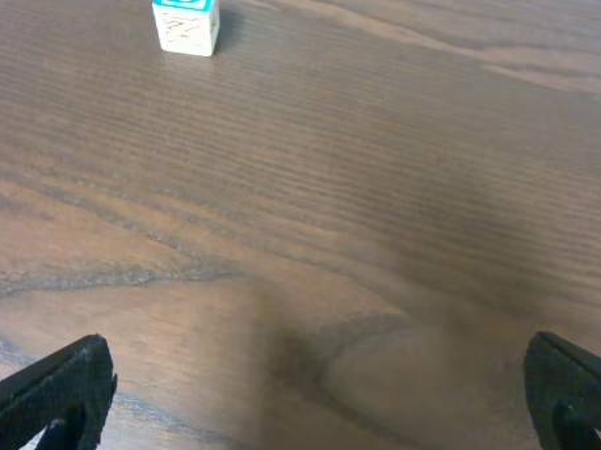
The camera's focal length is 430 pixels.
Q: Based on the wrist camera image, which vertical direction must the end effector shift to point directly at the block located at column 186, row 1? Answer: up
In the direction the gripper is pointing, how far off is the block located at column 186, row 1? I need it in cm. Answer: 17.7
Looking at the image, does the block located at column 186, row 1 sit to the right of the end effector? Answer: Nope
